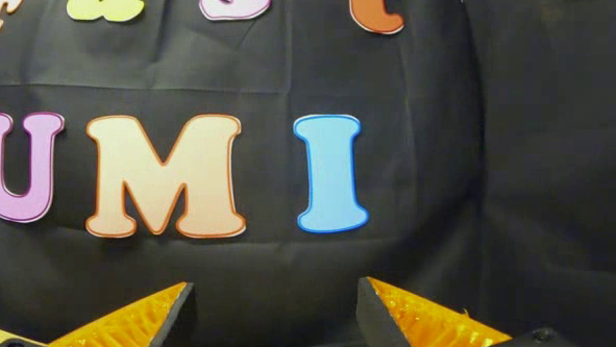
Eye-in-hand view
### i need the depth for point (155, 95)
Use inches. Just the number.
28.6

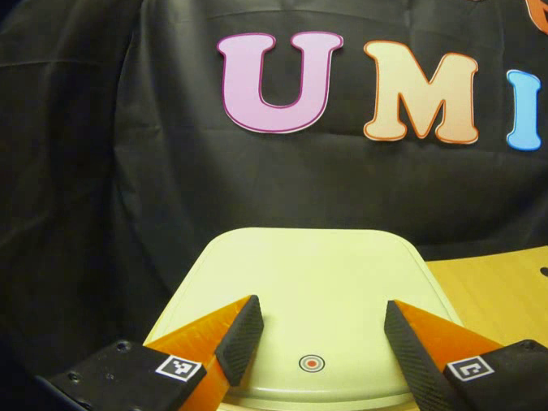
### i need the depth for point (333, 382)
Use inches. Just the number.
4.4

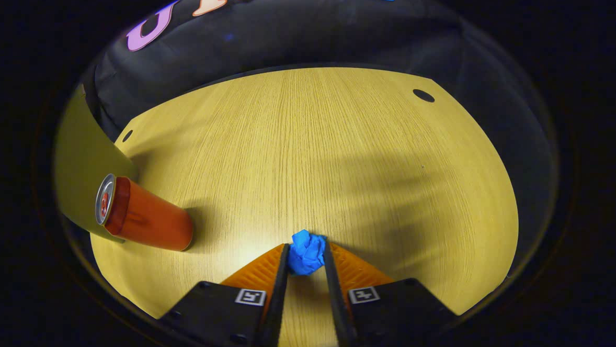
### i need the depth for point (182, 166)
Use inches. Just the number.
8.5

